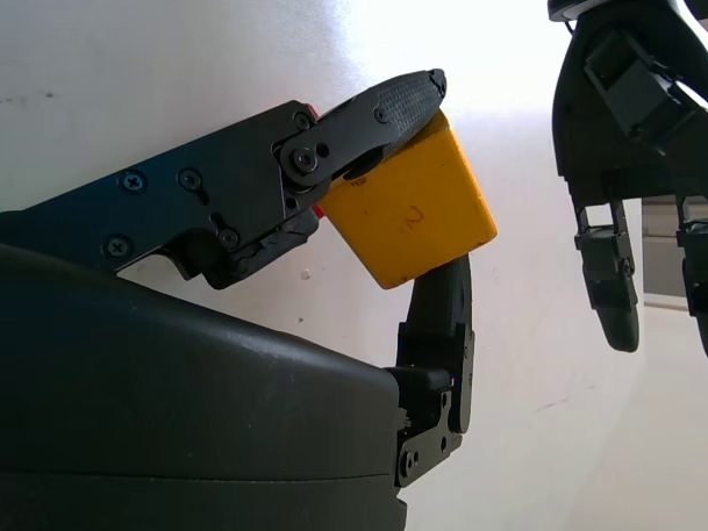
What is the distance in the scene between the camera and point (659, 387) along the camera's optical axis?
2.506ft

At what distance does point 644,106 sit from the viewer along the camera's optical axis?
19.7 cm

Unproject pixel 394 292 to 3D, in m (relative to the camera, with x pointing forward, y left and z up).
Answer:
(0.327, -0.029, -0.019)

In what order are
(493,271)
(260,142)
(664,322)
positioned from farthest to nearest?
1. (664,322)
2. (493,271)
3. (260,142)

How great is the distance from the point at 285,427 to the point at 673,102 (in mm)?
210

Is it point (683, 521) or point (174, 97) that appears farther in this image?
point (683, 521)

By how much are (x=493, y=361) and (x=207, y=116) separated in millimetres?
343

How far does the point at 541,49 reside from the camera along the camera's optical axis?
41.1 centimetres

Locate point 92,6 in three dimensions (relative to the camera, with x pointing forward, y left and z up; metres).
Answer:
(0.176, 0.101, 0.100)

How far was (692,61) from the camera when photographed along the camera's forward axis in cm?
20.6

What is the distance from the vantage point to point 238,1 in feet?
0.70

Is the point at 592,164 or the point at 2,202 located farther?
the point at 592,164

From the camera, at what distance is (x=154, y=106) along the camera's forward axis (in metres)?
0.20

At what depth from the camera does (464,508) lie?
1.430 feet

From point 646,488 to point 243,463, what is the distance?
0.78m

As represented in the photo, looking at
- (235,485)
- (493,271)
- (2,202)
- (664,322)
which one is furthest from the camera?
(664,322)

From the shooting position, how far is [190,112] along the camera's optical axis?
0.21 metres

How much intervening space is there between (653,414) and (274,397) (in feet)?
2.81

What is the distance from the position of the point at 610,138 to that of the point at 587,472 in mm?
614

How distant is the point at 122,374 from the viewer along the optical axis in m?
0.05

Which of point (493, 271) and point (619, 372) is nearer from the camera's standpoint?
point (493, 271)

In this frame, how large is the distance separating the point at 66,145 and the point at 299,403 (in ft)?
0.53

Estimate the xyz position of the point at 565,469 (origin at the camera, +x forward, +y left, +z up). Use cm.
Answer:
(61.1, -28.7, -27.7)
